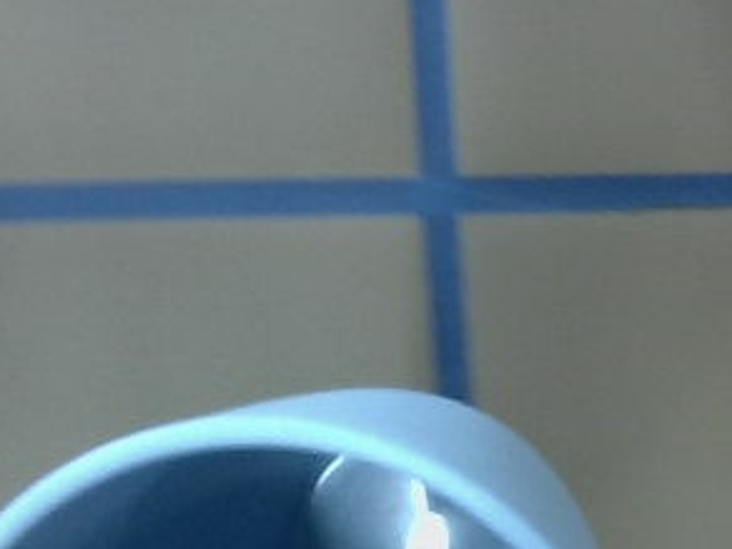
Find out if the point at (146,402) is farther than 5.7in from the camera Yes.
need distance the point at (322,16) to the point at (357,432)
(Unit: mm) 206mm.
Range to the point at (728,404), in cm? 29.3cm.
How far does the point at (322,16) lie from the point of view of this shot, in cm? 31.6cm.
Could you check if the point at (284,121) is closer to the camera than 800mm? Yes.
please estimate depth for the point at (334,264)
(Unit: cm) 31.4cm.
